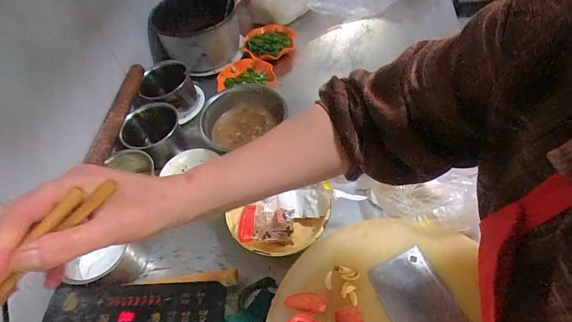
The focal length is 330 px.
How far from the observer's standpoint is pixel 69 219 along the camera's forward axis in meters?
0.202

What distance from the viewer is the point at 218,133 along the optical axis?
2.517ft

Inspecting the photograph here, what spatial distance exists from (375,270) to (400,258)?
46mm

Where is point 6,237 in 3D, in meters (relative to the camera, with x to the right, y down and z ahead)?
(-0.151, 0.041, 0.179)

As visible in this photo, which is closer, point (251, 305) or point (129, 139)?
point (251, 305)

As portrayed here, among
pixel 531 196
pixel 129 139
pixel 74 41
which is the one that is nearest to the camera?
pixel 531 196

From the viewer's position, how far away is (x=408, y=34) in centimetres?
105.0

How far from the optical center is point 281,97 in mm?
789

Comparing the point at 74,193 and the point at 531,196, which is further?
the point at 531,196

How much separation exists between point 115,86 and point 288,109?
15.48 inches

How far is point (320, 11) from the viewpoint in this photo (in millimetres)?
1015

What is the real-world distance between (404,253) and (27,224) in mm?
500

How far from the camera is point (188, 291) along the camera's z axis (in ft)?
1.706

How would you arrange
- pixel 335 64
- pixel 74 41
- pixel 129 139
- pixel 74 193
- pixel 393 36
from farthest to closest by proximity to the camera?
pixel 393 36
pixel 335 64
pixel 129 139
pixel 74 41
pixel 74 193

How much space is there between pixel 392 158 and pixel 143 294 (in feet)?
1.454

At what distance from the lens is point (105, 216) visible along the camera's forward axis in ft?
0.702

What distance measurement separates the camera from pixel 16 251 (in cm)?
18.1

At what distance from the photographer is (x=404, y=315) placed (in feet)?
1.582

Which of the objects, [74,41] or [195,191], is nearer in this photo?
[195,191]

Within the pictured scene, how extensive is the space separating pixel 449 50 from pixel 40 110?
71.4cm

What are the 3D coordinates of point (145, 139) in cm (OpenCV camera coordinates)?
(-32.6, -4.9, 76.5)

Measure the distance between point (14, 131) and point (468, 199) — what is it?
76.9 cm

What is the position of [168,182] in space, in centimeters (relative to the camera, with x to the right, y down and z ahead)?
(-8.9, 1.6, 25.0)
